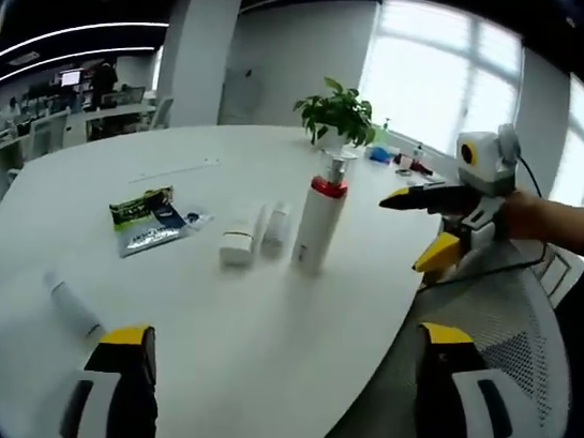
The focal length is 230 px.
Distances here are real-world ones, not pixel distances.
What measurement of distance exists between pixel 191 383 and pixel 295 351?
10.9 centimetres

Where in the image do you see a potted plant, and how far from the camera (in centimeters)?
(335, 112), 90.7 centimeters

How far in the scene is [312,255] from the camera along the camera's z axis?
290mm

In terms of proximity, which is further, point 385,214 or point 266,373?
point 385,214

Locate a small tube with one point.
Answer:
(73,304)

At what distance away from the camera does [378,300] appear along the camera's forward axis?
0.29 metres

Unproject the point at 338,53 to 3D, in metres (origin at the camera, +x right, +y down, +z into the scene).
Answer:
(0.570, -2.016, 2.189)

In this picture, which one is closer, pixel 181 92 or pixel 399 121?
pixel 399 121

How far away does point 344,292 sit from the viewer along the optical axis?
29.1 centimetres

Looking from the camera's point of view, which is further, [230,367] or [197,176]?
[197,176]

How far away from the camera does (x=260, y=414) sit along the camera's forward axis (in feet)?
0.46

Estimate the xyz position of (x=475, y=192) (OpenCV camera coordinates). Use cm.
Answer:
(22.0, -3.4, 20.7)

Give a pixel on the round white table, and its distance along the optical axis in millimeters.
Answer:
(260, 333), 216 millimeters

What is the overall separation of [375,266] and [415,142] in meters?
2.23

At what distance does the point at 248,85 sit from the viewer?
3.09 metres

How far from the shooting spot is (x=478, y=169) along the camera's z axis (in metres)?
0.18

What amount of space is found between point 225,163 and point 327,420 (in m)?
0.63

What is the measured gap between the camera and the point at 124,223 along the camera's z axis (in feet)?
0.99

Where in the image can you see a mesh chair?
(517, 333)

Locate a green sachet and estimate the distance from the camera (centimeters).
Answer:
(149,217), 32.8 centimeters

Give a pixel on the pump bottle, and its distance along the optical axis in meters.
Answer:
[319,224], 0.266 meters

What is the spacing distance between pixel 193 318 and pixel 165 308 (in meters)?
0.04

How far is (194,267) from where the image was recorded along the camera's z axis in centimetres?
27.4
